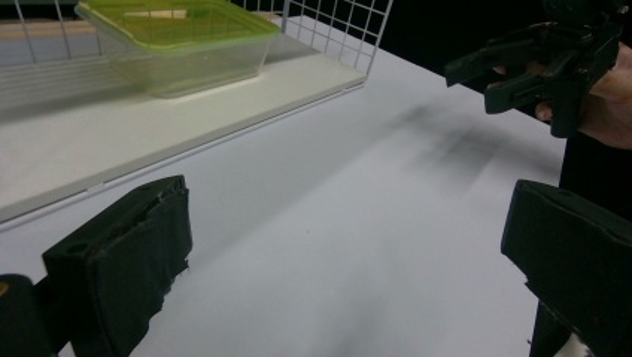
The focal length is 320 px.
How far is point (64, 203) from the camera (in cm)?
18.8
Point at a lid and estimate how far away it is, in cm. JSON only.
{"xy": [166, 26], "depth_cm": 32.2}
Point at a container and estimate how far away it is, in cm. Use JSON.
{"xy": [187, 46], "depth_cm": 24.8}
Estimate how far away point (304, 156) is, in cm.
28.2
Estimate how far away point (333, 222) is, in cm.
22.8
